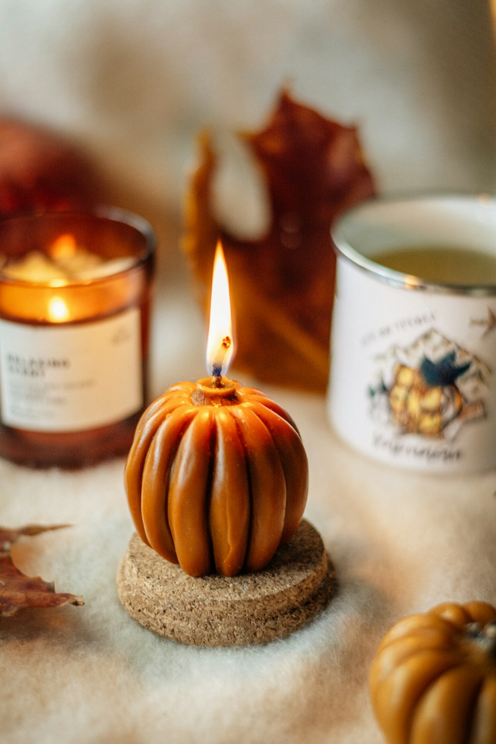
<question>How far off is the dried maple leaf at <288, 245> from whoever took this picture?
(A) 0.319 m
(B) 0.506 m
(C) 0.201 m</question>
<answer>B</answer>
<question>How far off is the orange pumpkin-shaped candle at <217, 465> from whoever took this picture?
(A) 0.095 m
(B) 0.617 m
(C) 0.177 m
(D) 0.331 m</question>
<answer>D</answer>
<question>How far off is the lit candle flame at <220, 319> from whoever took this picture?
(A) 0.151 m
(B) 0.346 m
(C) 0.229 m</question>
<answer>B</answer>
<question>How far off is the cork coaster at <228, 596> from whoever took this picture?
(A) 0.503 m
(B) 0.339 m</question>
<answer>B</answer>
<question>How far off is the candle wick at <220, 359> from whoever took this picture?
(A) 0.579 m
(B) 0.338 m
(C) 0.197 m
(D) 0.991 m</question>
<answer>B</answer>
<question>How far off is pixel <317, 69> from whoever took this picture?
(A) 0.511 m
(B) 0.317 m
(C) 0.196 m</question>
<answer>A</answer>
